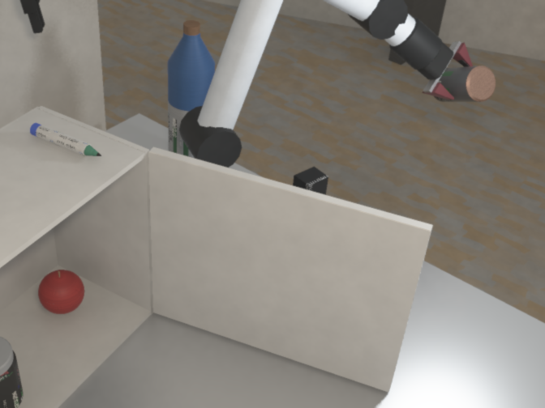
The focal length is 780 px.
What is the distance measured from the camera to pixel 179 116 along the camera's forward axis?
146.5 centimetres

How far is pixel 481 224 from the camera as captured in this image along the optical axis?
257.3 centimetres

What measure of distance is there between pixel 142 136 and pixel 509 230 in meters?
1.408

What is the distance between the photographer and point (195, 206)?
1.083 metres

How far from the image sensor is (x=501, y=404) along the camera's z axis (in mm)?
1160

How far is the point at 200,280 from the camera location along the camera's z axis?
1166 mm

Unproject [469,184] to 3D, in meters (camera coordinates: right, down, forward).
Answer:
(0.694, -0.070, 2.751)

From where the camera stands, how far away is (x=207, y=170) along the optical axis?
1.039 meters

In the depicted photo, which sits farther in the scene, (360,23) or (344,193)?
(344,193)

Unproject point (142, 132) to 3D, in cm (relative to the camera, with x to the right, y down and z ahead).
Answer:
(-27.9, -15.4, 166.6)

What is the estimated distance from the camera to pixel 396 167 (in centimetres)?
280.1

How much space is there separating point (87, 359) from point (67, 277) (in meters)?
0.133

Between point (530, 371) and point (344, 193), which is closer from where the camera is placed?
point (530, 371)

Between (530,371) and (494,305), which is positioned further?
(494,305)

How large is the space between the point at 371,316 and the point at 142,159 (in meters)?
0.382

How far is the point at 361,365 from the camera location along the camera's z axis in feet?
3.759

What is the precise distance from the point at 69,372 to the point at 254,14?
1.969ft
